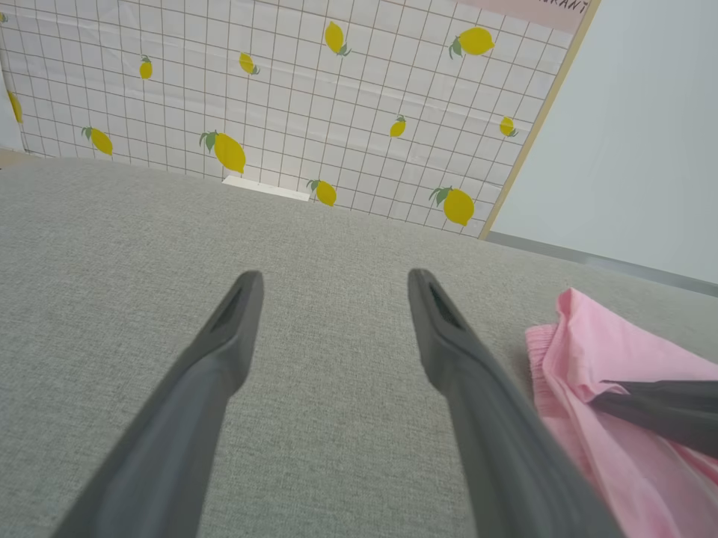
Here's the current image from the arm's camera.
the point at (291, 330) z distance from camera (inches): 9.4
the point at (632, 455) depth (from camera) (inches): 8.2
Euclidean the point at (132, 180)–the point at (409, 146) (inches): 24.9
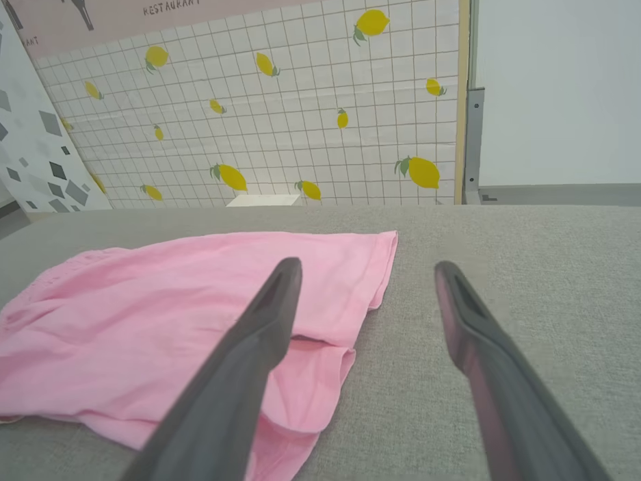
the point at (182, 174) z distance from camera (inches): 45.1
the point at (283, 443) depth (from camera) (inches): 7.6
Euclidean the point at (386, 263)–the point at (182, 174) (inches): 39.5
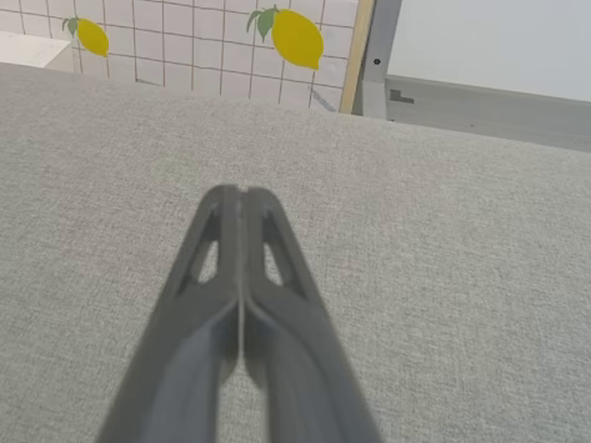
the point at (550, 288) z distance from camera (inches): 13.0
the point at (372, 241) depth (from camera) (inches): 13.3
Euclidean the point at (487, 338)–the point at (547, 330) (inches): 1.2
